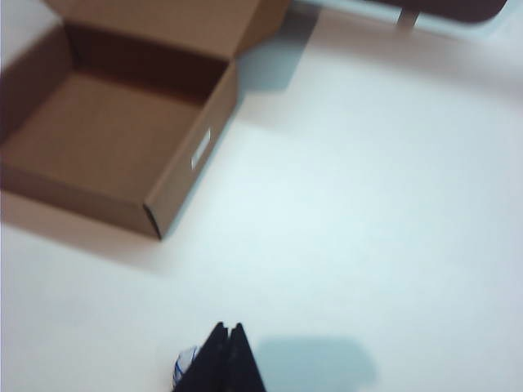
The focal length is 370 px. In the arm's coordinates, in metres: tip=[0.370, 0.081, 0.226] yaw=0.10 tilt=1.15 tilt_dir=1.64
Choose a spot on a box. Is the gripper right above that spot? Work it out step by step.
Box: pixel (118, 102)
Spot straight below the gripper: below the image
Gap right in the image ≈ -0.151 m
Gap up in the image ≈ 0.294 m
Image right, in the arm's axes = (cos(yaw), sin(yaw)) = (cos(0.10), sin(0.10)) = (0.995, 0.100)
Image up, in the arm's axes = (-sin(yaw), cos(yaw)) = (-0.100, 0.995)
Move = gap right × image right + gap up × image up = -0.151 × (0.995, 0.100) + 0.294 × (-0.100, 0.995) = (-0.180, 0.277) m
New position = tip + move = (0.370, 0.081) + (-0.180, 0.277) = (0.190, 0.358) m
Distance to move = √((-0.180)² + 0.277²) = 0.330 m
Lined up (within 0.02 m)? 0.330 ≥ 0.02, so no
